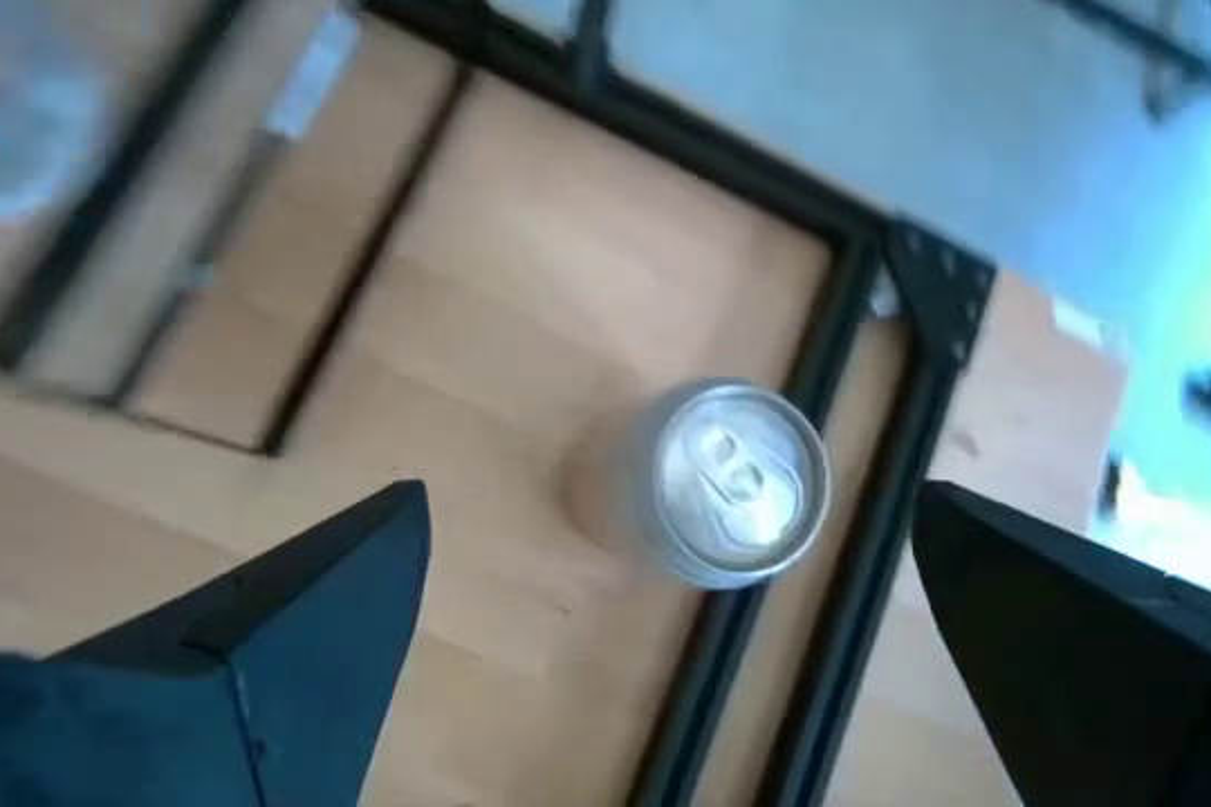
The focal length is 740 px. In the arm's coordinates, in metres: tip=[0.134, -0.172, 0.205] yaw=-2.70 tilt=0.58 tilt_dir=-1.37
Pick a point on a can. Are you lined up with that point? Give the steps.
Can: pixel (700, 485)
Going straight down, the gripper lands at: (555, 546)
Error right in the picture ≈ 0.035 m
Error up in the picture ≈ 0.017 m
Picture right, in the arm's axes = (cos(yaw), sin(yaw)) = (cos(-2.70), sin(-2.70)) = (-0.904, -0.427)
Picture up, in the arm's axes = (-sin(yaw), cos(yaw)) = (0.427, -0.904)
Move = error right × picture right + error up × picture up = 0.035 × (-0.904, -0.427) + 0.017 × (0.427, -0.904) = (-0.024, -0.030) m
Target = tip + move = (0.134, -0.172) + (-0.024, -0.030) = (0.110, -0.202) m
Length of the move = √((-0.024)² + (-0.030)²) = 0.038 m
Lined up (within 0.02 m)? 0.038 ≥ 0.02, so no
